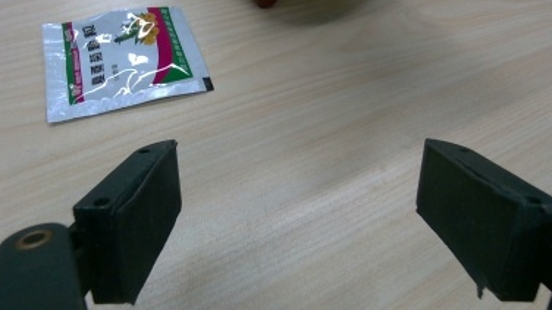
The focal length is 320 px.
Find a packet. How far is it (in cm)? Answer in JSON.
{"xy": [124, 60], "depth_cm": 17.7}
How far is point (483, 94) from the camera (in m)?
0.202
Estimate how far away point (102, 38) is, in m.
0.184
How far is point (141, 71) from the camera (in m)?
0.176
